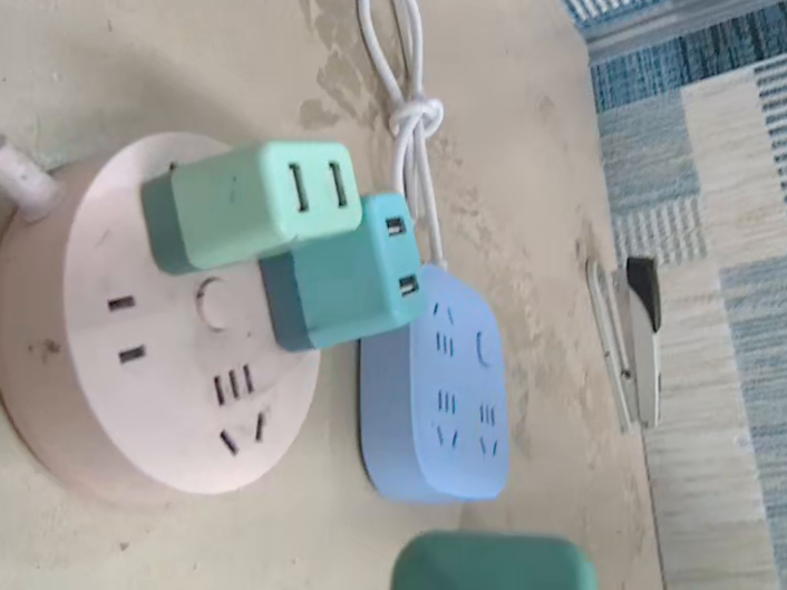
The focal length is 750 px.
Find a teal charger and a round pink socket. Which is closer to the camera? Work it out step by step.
Teal charger: pixel (343, 281), depth ≈ 23.4 cm
Round pink socket: pixel (109, 375), depth ≈ 18.8 cm
Compare the depths: 18.8 < 23.4
Closer to the camera: round pink socket
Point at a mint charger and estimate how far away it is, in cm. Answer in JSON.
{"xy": [262, 205], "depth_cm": 19.1}
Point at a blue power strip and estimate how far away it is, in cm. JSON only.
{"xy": [437, 399], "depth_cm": 33.1}
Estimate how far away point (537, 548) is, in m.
0.097
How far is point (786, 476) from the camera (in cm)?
74.1
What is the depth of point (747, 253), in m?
0.817
